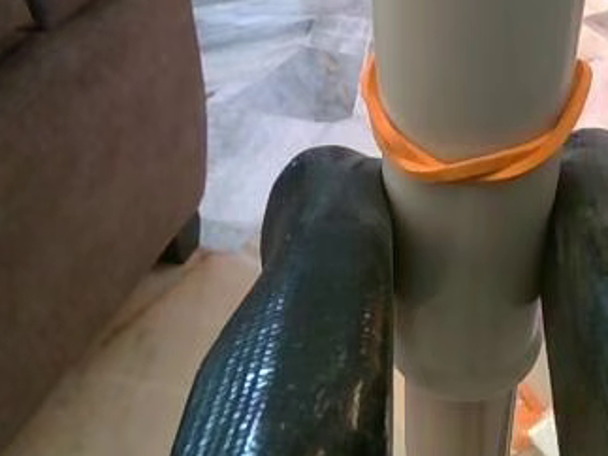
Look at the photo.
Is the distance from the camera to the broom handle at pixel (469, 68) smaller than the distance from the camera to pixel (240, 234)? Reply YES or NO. YES
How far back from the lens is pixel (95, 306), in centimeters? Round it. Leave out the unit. 95
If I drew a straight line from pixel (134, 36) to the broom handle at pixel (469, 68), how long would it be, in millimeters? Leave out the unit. 849
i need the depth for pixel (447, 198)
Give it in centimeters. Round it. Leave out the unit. 8
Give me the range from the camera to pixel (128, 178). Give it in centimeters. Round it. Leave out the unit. 92
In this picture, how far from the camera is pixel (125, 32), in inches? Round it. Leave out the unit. 34
